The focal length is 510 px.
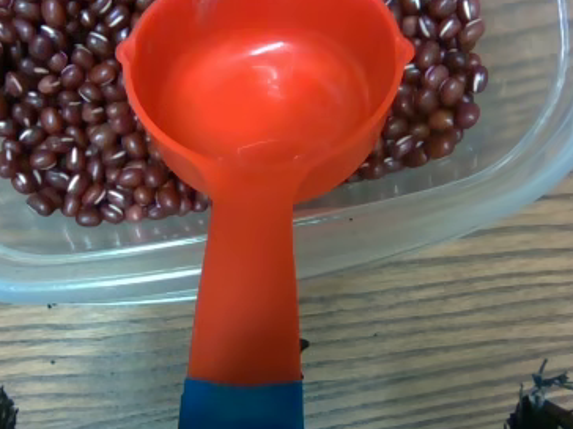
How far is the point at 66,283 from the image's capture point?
0.100 metres

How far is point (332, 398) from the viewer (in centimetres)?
17.8

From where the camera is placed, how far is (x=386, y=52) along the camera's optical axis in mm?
119

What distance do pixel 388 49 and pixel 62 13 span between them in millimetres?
86

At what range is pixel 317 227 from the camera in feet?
0.359

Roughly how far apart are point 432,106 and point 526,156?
0.126 ft

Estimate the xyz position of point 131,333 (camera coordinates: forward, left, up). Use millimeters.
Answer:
(173, 54, -41)

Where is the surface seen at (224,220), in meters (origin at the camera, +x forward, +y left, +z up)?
(0.095, 0.012, -0.001)

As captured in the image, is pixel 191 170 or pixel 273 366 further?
pixel 191 170

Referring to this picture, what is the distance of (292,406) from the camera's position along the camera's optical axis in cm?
8.2

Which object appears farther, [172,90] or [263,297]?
[172,90]

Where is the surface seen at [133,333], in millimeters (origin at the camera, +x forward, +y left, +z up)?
(173, 53, -41)

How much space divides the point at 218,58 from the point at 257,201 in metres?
0.053

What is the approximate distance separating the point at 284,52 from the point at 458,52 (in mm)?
46

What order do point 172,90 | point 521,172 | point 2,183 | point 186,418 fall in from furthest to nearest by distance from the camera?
1. point 2,183
2. point 172,90
3. point 521,172
4. point 186,418

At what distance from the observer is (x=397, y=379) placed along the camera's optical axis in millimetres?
179

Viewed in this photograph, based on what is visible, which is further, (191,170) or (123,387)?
(123,387)

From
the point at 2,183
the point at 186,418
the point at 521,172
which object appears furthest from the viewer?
the point at 2,183

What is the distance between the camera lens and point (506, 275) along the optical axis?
0.590ft

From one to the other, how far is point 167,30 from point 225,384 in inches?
3.39

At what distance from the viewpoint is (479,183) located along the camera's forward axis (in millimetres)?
107

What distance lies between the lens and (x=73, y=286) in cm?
10.0

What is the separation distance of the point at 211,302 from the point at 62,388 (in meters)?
0.116
